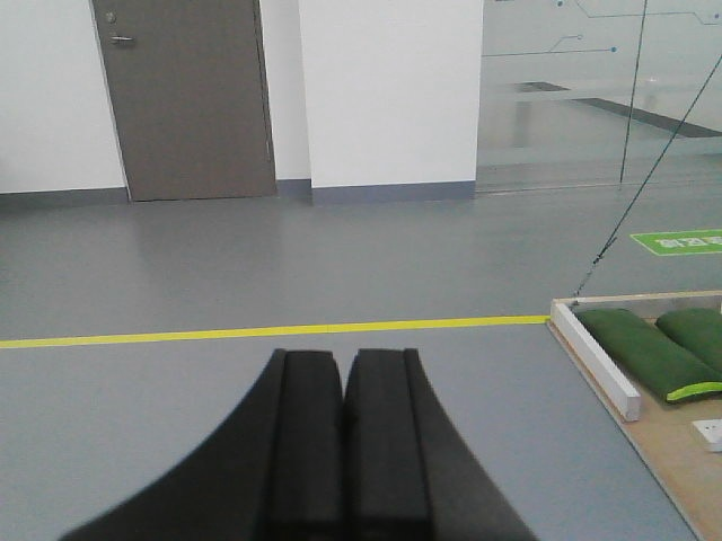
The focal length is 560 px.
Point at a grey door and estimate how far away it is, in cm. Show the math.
Pixel: (186, 95)
Endpoints: (111, 104), (267, 90)
Apparent size = √((267 − 111)² + (104 − 90)²) = 157 px
Physical size ≈ 91.7 cm
Depth = focal length × physical size / apparent size = 560 × 91.7 / 157 = 327.1 cm
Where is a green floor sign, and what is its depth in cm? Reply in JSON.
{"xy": [679, 241], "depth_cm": 253.8}
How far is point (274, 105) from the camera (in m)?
3.319
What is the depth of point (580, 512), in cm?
118.0
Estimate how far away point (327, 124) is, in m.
3.129
